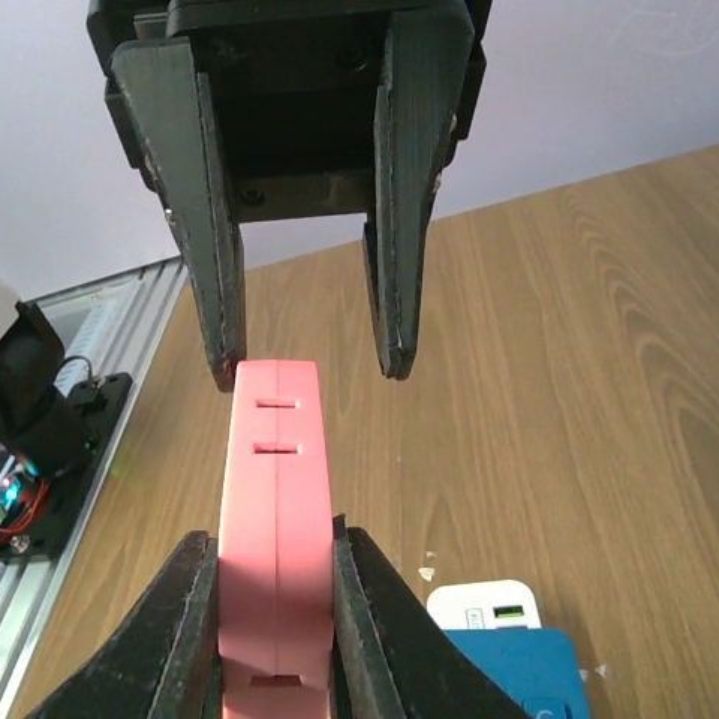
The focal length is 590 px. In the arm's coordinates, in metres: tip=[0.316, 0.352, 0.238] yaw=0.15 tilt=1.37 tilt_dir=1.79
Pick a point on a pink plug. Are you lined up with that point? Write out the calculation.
Pink plug: at (274, 495)
Going straight down, the gripper lands at: (276, 563)
Gap right in the image: about 0.004 m
Gap up in the image: about 0.004 m
Image right, in the arm's axes = (cos(yaw), sin(yaw)) = (cos(0.15), sin(0.15)) = (0.989, 0.149)
Image up, in the arm's axes = (-sin(yaw), cos(yaw)) = (-0.149, 0.989)
Move = gap right * image right + gap up * image up = 0.004 * (0.989, 0.149) + 0.004 * (-0.149, 0.989) = (0.003, 0.005) m
Target = tip + move = (0.316, 0.352) + (0.003, 0.005) = (0.319, 0.357) m
Distance to move = sqrt(0.003^2 + 0.005^2) = 0.006 m
Lined up (within 0.02 m)? 0.006 < 0.02, so yes
